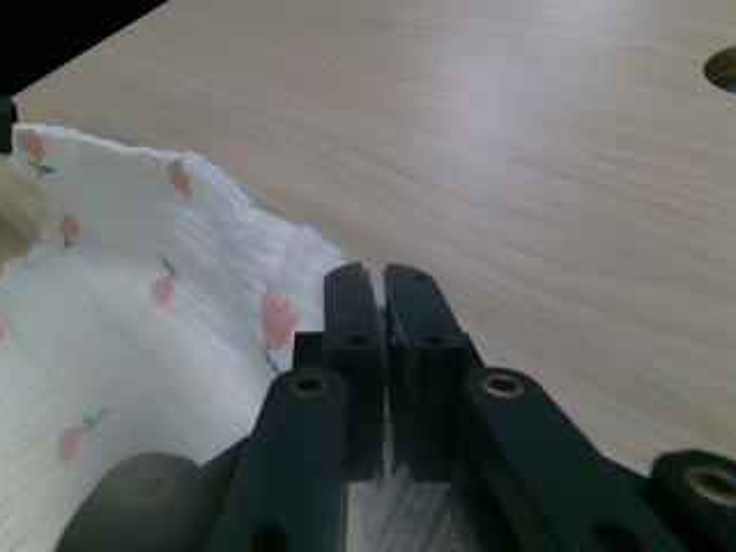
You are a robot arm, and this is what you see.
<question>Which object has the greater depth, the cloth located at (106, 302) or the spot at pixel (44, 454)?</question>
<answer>I think the cloth located at (106, 302).</answer>
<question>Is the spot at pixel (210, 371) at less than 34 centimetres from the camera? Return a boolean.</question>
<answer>true</answer>
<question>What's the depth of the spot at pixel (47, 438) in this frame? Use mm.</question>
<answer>Depth: 202 millimetres.</answer>
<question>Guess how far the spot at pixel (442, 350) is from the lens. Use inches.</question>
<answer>Somewhere near 3.1 inches.</answer>
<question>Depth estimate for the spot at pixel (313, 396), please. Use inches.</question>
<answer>2.6 inches or so.</answer>
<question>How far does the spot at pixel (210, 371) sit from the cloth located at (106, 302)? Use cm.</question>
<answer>Estimated: 8.4 centimetres.</answer>
